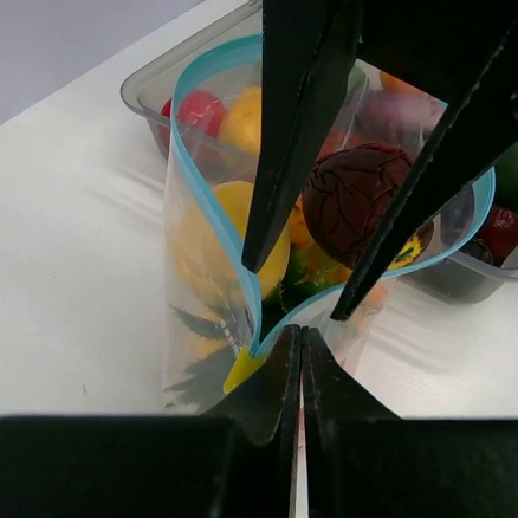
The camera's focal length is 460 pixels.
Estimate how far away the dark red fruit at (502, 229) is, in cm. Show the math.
Real span ≈ 4.0 cm
Opposite edges: (490, 250), (513, 212)
Span in pixels = √((513 − 490)² + (250 − 212)²) = 44 px
Distance = focal length × real span / span in pixels = 460 × 4.0 / 44 = 41.8 cm
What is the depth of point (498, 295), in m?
0.443
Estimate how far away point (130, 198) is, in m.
0.478
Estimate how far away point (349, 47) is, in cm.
12.4
